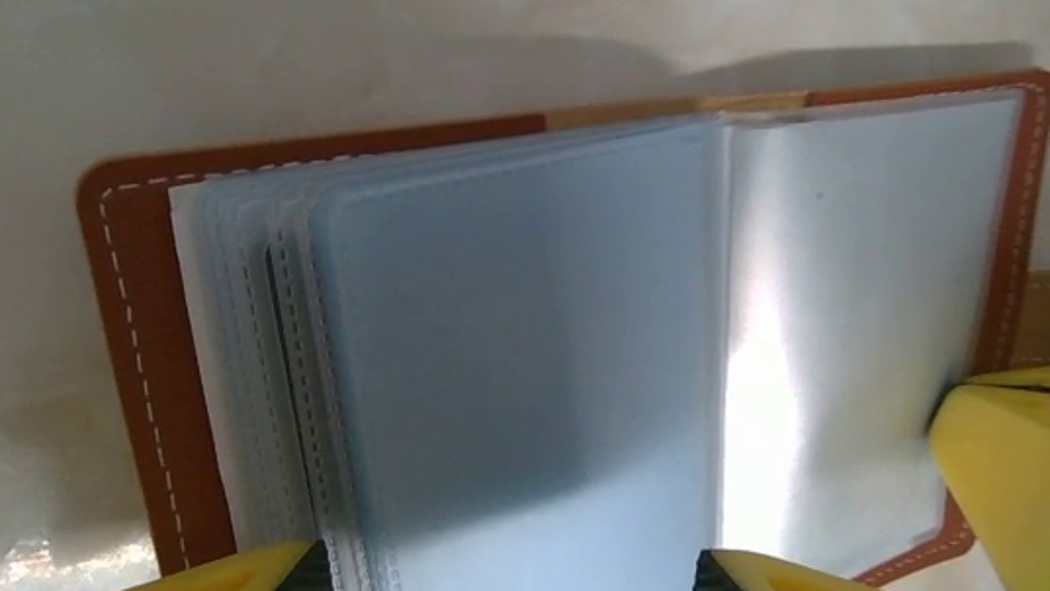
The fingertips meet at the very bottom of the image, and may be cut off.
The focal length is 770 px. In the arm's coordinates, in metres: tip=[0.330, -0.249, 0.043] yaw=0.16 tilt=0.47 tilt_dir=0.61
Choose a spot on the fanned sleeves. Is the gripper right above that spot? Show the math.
Fanned sleeves: at (521, 413)
Going straight down, the gripper lands at: (486, 546)
Gap right in the image ≈ 0.005 m
Gap up in the image ≈ 0.017 m
Image right, in the arm's axes = (cos(yaw), sin(yaw)) = (cos(0.16), sin(0.16)) = (0.987, 0.159)
Image up, in the arm's axes = (-sin(yaw), cos(yaw)) = (-0.159, 0.987)
Move = gap right · image right + gap up · image up = 0.005 · (0.987, 0.159) + 0.017 · (-0.159, 0.987) = (0.002, 0.018) m
Target = tip + move = (0.330, -0.249) + (0.002, 0.018) = (0.332, -0.231) m
Distance to move = √(0.002² + 0.018²) = 0.018 m
Lined up (within 0.02 m)? 0.018 < 0.02, so yes
